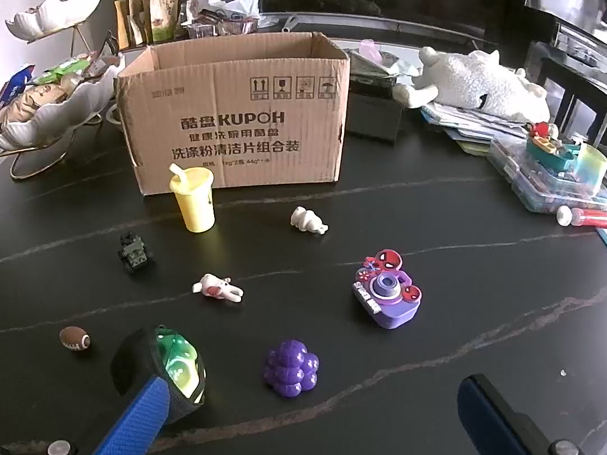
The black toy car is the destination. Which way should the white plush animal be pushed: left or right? Left
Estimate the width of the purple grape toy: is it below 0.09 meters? Yes
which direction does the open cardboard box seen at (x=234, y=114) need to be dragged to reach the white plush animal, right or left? Right
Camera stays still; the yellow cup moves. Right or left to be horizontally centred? Right
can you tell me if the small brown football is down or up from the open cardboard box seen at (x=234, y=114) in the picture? Down
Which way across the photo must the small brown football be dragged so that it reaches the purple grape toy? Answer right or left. Right
